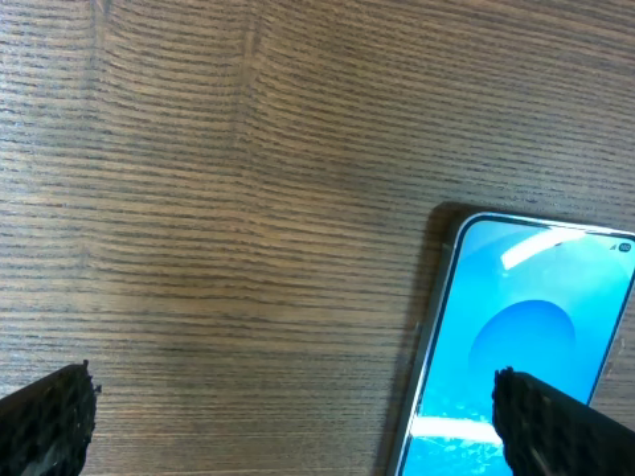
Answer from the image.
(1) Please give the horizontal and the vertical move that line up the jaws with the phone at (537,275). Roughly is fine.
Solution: Right: 76 mm, up: 1 mm
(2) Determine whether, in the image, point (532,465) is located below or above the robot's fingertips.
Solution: Below
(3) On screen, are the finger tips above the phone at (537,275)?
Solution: No
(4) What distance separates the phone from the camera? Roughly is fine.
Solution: 137 mm
